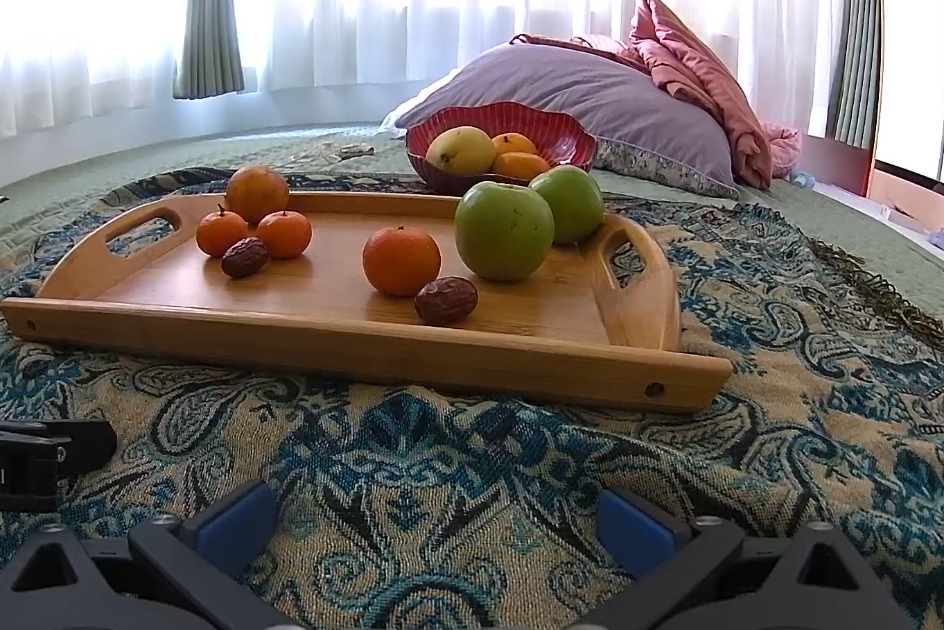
Operator: 120 millimetres of clearance, enough for the big green apple located at (504, 225)?
Robot: yes
Operator: Give me the depth of the wooden tray. Report lengths in millimetres. A rough figure will do. Spell it out.
Robot: two hundred twelve millimetres
Operator: Work out how far the patterned blanket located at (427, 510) is from the camera's viewpoint. Report lengths in millimetres. A rough figure will do. Spell it out.
Robot: one hundred forty-eight millimetres
